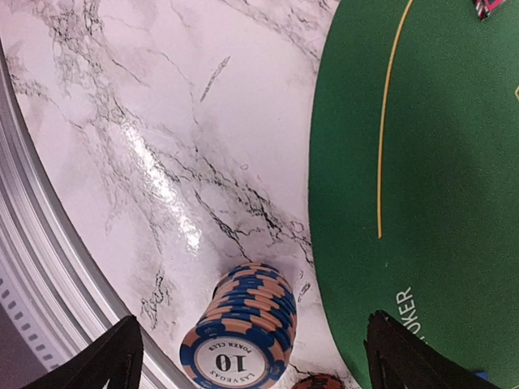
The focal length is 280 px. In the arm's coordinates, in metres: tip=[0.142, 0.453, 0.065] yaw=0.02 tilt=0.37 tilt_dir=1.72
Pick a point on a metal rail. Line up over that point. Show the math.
Metal rail: pixel (32, 268)
Where the gripper would land: (256, 334)
Gap right in the picture ≈ -0.166 m
Gap up in the picture ≈ -0.008 m (measured parallel to the ground, though from here the point appears above the landing spot)
Picture right, in the arm's axes = (cos(yaw), sin(yaw)) = (cos(0.02), sin(0.02)) = (1.000, 0.020)
Picture up, in the arm's axes = (-sin(yaw), cos(yaw)) = (-0.020, 1.000)
Move = gap right × picture right + gap up × picture up = -0.166 × (1.000, 0.020) + (-0.008) × (-0.020, 1.000) = (-0.166, -0.011) m
Goal = tip + move = (0.142, 0.453) + (-0.166, -0.011) = (-0.024, 0.442) m
Length of the move = √((-0.166)² + (-0.011)²) = 0.166 m
Already lined up (within 0.02 m)? 0.166 ≥ 0.02, so no
